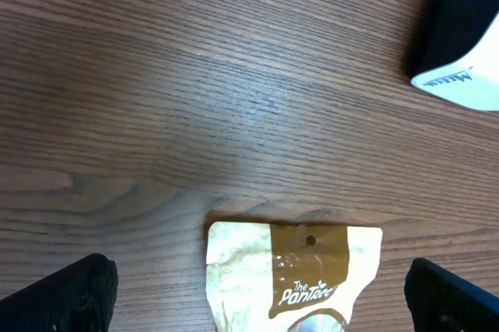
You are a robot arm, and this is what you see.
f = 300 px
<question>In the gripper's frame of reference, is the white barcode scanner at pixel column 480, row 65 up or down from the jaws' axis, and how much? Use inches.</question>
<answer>The up/down offset of the white barcode scanner at pixel column 480, row 65 from the tool axis, in the gripper's frame, is 1.9 in up.</answer>
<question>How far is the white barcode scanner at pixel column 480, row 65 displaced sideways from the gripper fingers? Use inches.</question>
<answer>5.3 in to the right to line up with the white barcode scanner at pixel column 480, row 65.</answer>
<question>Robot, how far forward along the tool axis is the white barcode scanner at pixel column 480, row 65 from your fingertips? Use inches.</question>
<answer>About 4.5 in.</answer>
